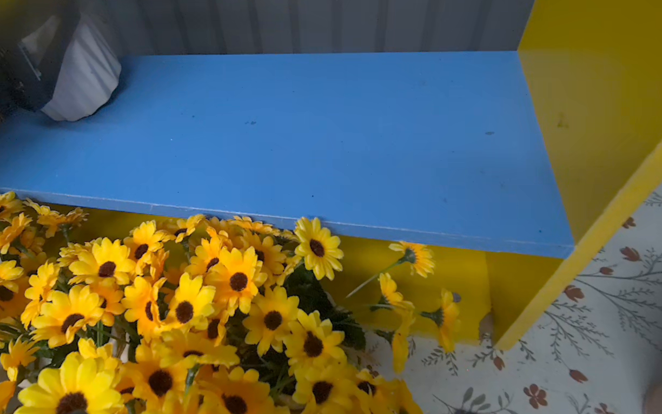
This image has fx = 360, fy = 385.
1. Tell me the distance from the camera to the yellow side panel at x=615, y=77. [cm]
21.3
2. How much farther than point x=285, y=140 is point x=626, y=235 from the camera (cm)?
11.8
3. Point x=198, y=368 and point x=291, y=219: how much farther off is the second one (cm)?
8.8
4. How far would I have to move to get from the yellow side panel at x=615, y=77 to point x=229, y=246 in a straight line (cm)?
22.6
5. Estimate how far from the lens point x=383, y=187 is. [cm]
26.2
